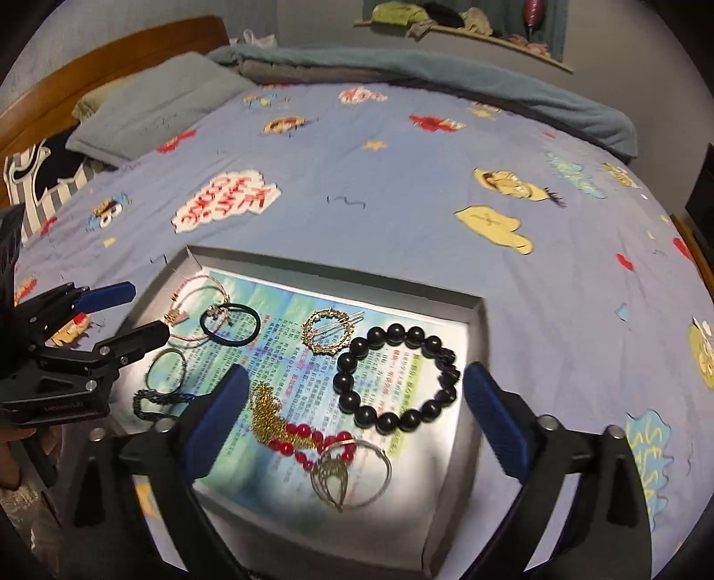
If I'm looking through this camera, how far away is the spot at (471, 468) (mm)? 118
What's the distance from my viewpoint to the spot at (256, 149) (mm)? 453
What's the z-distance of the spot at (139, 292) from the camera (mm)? 251
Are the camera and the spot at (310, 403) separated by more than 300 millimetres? No.
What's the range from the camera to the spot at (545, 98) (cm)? 58.1
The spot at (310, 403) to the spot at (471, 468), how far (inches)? 4.5
